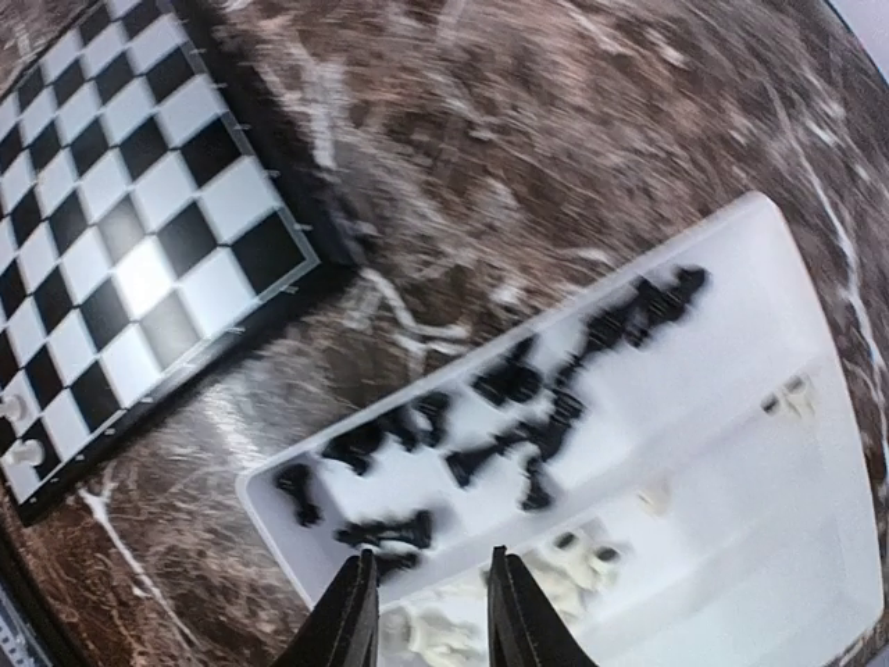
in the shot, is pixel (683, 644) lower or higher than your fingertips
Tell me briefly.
Pixel (683, 644) is lower in the shot.
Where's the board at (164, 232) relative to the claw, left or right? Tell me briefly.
Measured against the claw, the board at (164, 232) lies left.
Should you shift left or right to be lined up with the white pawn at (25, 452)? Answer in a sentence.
Compared with the jaws, the white pawn at (25, 452) is off to the left.
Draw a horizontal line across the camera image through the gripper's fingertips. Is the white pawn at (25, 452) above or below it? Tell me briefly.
The white pawn at (25, 452) appears above the gripper's fingertips in the camera image.
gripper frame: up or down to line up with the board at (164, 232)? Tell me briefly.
Move the gripper up.
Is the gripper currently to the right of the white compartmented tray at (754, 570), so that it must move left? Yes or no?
No.
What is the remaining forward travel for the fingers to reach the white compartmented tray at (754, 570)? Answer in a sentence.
Along where the gripper points, the separation between its tips and the white compartmented tray at (754, 570) is 62 millimeters.
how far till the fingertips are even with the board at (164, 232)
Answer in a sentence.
Along where the gripper points, the separation between its tips and the board at (164, 232) is 144 millimeters.
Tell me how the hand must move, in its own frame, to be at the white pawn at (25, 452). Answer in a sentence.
The gripper should go 241 millimeters left, 64 millimeters down and 91 millimeters forward.
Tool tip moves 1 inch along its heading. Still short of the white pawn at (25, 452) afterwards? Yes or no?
Yes.
